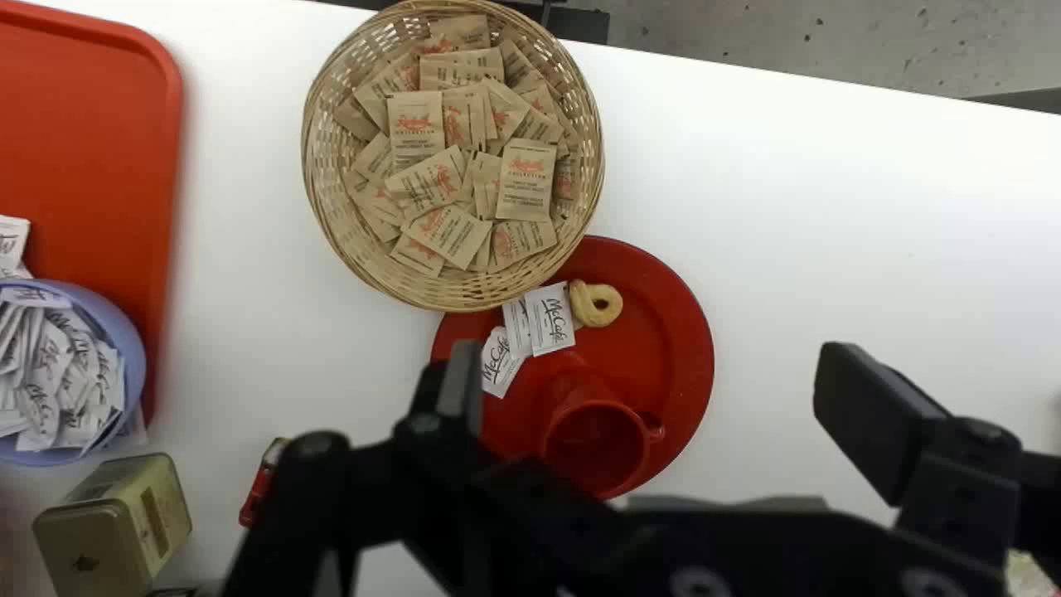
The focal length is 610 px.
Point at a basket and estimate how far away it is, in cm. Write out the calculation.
Position in the image: (327, 211)
Opposite edges: (302, 156), (604, 156)
Apparent span = 604 - 302 = 302 px
Physical span: about 20.5 cm
Distance = focal length * physical span / apparent span = 610 * 20.5 / 302 = 41.4 cm
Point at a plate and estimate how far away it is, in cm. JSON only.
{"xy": [675, 332], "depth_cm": 52.9}
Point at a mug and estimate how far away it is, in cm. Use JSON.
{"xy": [597, 439], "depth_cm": 53.0}
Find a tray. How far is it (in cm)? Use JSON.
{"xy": [91, 123], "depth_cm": 46.6}
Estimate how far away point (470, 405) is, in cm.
12.8
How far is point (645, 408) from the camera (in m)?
0.551
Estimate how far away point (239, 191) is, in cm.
49.1
